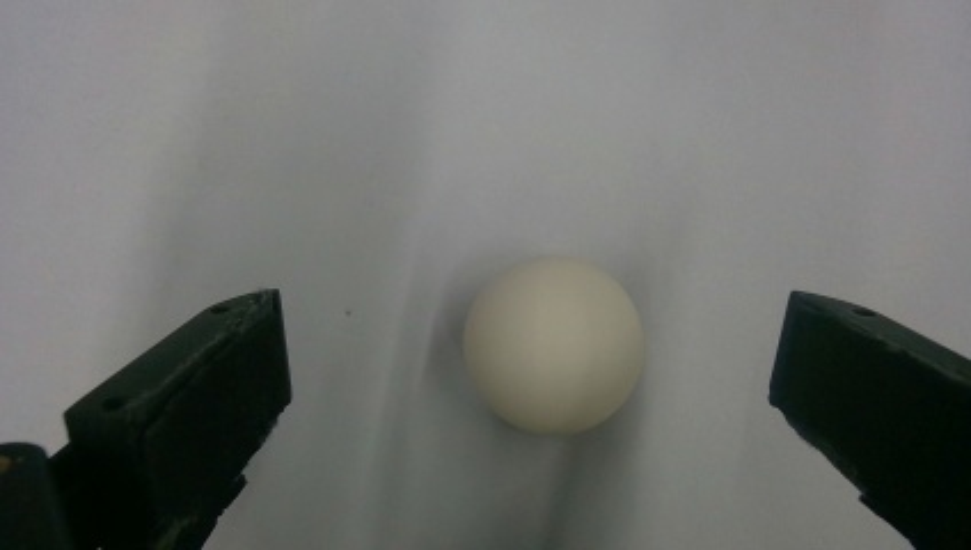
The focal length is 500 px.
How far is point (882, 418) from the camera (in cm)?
6.2
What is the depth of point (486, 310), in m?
0.11
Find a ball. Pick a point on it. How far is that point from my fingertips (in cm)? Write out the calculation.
Where the fingertips would meet: at (528, 308), depth ≈ 11.4 cm
Ball: at (550, 342), depth ≈ 10.1 cm
Forward = object depth - fingertip depth = 10.1 - 11.4 = -1.3 cm
Right of the fingertips ≈ 0.4 cm
Down from the fingertips ≈ 0.6 cm
Distance = √(forward² + right² + down²) = √((-1.3)² + 0.4² + 0.6²) = 1.5 cm
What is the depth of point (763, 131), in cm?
14.2
